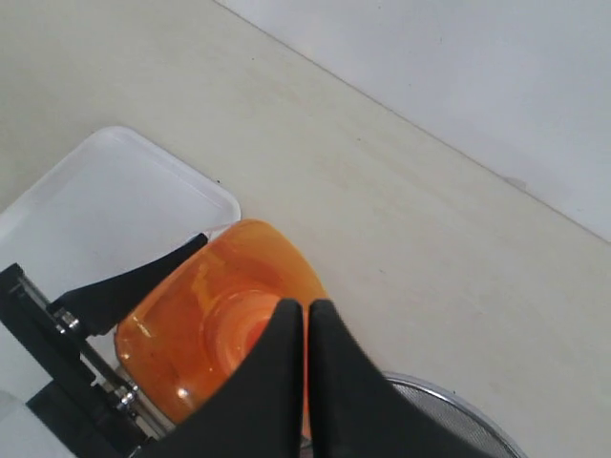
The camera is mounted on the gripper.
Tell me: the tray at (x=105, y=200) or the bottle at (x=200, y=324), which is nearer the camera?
the bottle
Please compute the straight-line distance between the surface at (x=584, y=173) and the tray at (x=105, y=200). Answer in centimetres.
42.8 cm
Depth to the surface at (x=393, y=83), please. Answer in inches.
19.0 in
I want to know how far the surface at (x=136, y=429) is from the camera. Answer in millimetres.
234 mm
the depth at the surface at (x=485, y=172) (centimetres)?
44.7 cm
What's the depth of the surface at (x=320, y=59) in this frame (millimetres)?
540 mm
